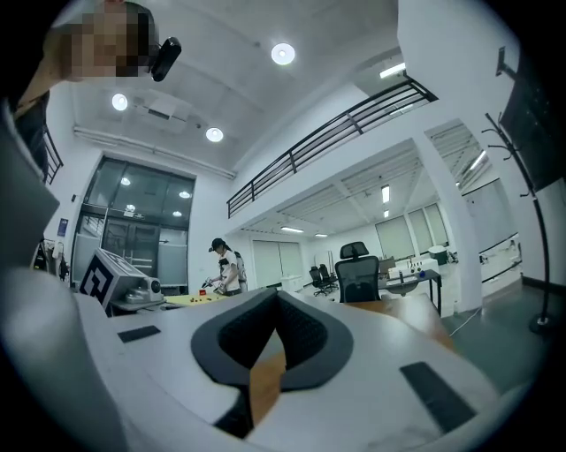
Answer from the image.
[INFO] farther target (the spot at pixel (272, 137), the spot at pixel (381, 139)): The spot at pixel (272, 137)
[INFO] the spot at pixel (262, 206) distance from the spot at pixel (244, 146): 265 centimetres
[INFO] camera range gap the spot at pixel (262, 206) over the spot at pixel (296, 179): 66 centimetres
